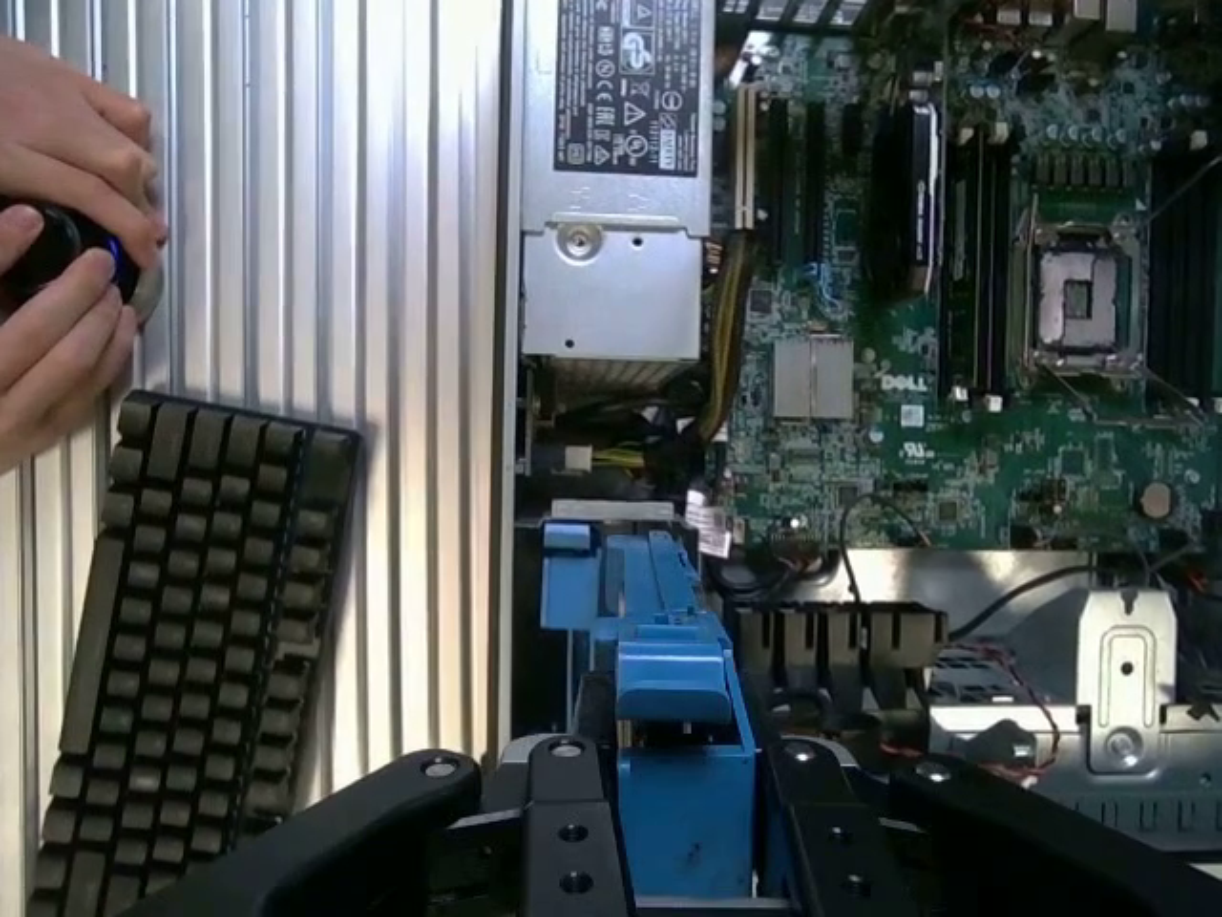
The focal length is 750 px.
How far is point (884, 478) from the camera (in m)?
0.423
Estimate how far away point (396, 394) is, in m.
0.429
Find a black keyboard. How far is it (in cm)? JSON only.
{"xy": [193, 650], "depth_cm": 39.2}
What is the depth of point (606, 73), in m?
0.261
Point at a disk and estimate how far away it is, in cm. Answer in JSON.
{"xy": [680, 734], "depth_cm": 12.5}
